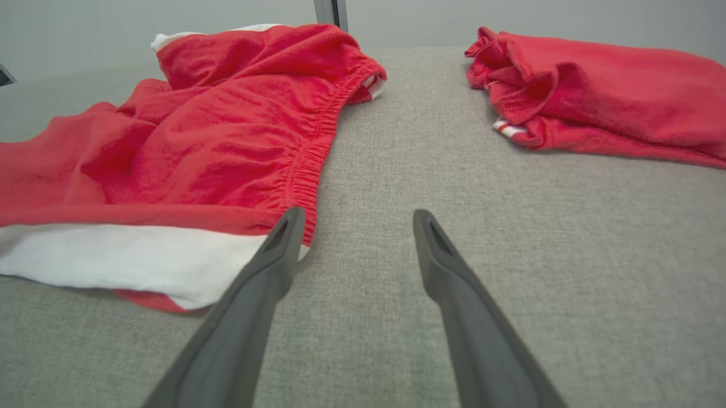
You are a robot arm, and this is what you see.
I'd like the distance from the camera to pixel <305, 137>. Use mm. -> Around 190 mm.
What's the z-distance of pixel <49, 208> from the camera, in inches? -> It's roughly 5.1 in from the lens.
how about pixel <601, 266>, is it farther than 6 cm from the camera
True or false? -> True
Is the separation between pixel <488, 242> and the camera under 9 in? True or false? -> True
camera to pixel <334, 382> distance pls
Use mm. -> The camera is 108 mm from pixel <334, 382>.
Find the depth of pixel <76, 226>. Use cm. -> Depth: 12.8 cm.
